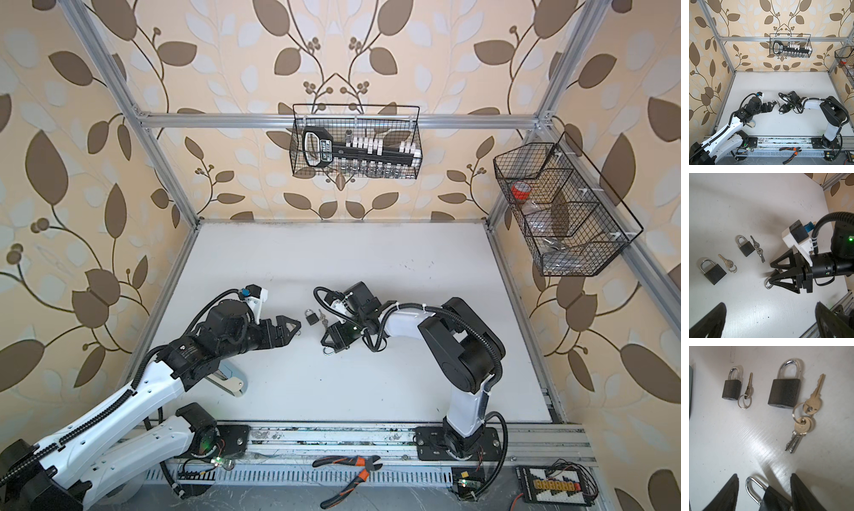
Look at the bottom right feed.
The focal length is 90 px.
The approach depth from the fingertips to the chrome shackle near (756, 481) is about 1.5 centimetres.
